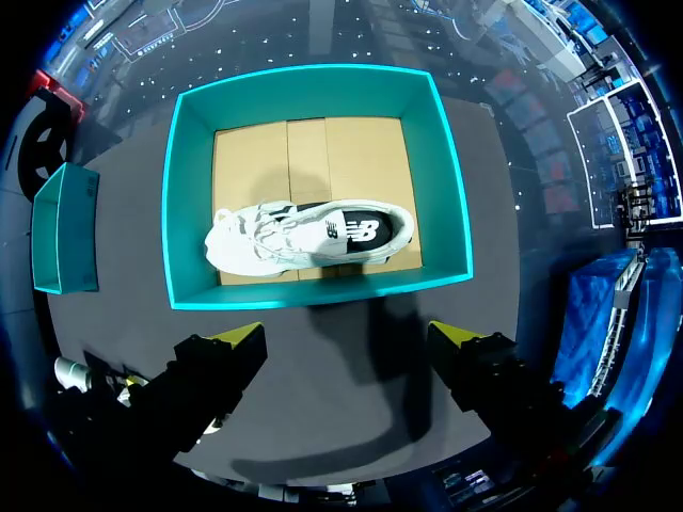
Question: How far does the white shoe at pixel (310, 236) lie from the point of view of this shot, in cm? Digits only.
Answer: 26.7

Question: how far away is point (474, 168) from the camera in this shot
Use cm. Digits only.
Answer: 40.5

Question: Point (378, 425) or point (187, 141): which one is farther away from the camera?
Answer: point (378, 425)

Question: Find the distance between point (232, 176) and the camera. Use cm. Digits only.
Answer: 34.4

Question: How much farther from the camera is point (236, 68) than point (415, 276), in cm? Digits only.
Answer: 6.2

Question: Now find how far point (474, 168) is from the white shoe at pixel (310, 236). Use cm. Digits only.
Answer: 37.6

